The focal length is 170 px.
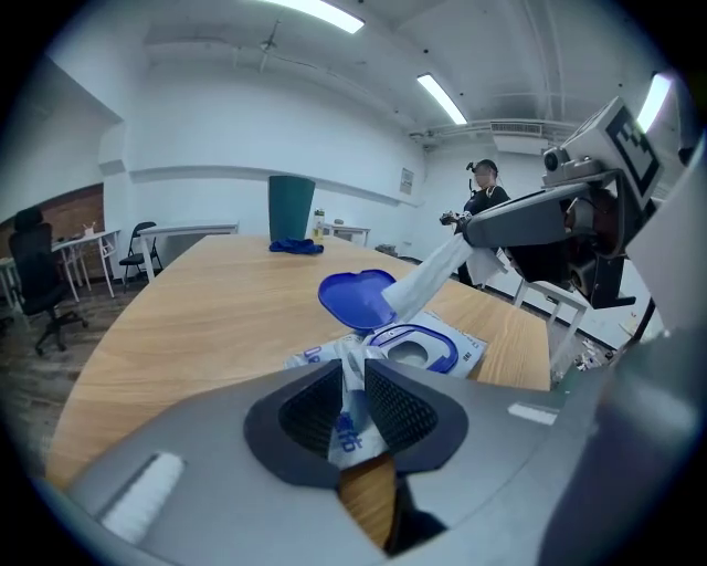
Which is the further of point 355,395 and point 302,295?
point 302,295

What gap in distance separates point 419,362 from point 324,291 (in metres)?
0.121

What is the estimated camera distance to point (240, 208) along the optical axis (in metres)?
2.068

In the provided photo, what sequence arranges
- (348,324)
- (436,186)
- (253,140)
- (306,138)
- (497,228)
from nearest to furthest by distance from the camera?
(497,228) → (348,324) → (253,140) → (306,138) → (436,186)

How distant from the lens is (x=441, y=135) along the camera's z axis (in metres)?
2.669

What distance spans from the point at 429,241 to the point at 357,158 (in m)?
2.554

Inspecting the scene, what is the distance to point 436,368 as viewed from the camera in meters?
0.131

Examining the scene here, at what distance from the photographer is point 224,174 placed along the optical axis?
1743mm

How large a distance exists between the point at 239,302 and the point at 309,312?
0.386 feet

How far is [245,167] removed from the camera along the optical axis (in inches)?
71.21

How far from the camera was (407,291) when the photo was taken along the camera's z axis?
147 mm

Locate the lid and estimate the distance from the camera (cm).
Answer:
[355, 295], 19.1 cm

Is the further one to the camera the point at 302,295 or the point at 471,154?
the point at 471,154

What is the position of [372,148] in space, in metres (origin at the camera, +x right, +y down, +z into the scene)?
(0.388, -2.521, 2.738)

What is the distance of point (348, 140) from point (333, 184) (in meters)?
0.841

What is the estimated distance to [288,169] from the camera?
215.5 cm

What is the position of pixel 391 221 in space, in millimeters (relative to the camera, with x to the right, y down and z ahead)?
(913, -1343, 3753)

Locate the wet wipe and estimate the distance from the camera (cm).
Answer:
[425,276], 13.9 cm

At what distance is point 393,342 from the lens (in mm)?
154
